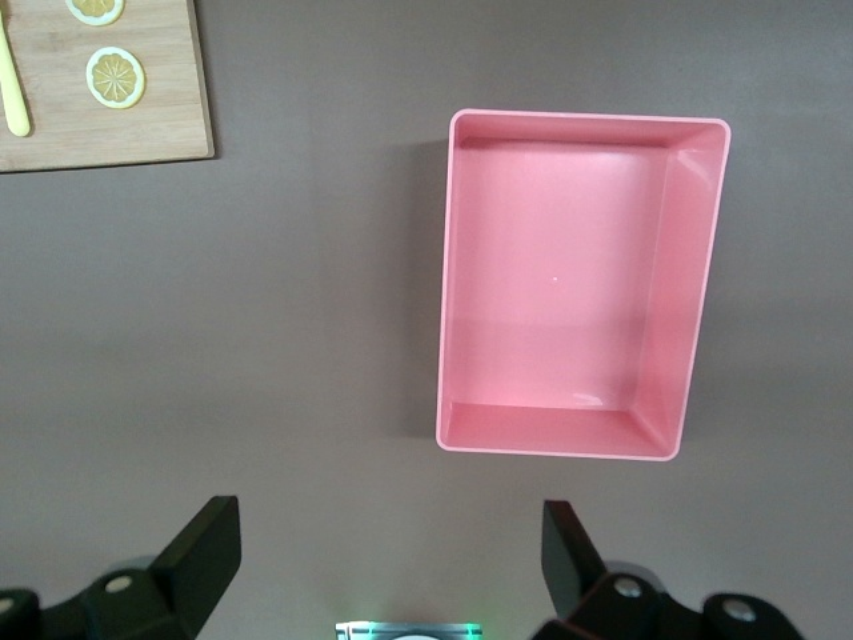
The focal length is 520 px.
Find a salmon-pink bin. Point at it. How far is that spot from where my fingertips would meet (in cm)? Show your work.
Where the fingertips would meet: pixel (395, 510), depth ≈ 16.4 cm
Salmon-pink bin: pixel (575, 432), depth ≈ 55.0 cm
Ahead = object depth − fingertip depth = 55.0 − 16.4 = 38.6 cm
Right of the fingertips ≈ 16.6 cm
Down from the fingertips ≈ 5.8 cm
Straight-line distance = √(ahead² + right² + down²) = √(38.6² + 16.6² + 5.8²) = 42.4 cm
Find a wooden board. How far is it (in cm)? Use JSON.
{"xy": [120, 132], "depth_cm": 54.1}
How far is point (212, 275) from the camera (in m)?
0.58
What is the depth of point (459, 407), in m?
0.60
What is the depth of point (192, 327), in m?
0.60
